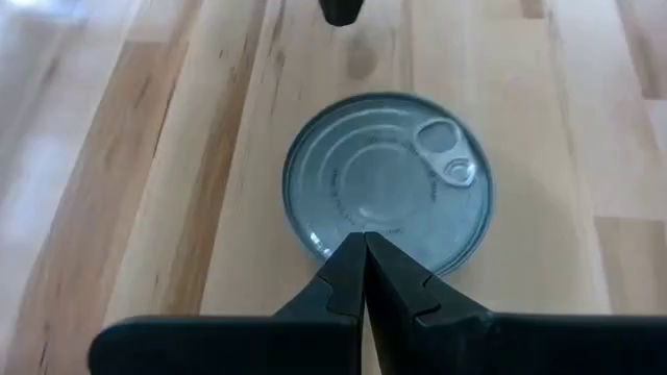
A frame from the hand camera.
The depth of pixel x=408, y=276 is 7.3 centimetres.
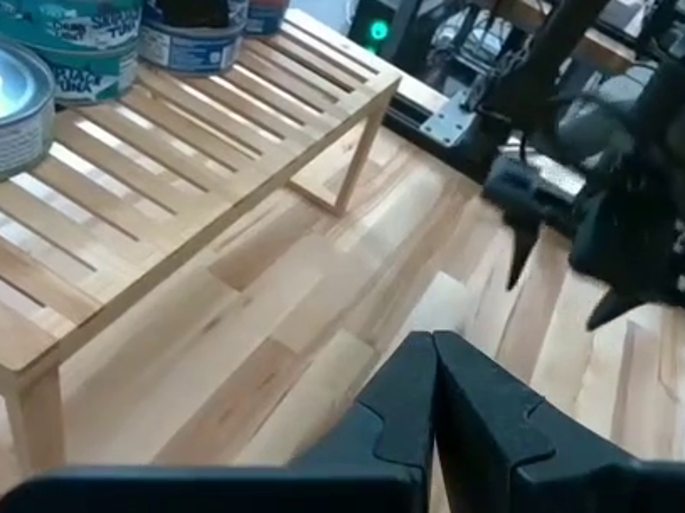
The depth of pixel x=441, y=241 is 62.3 centimetres.
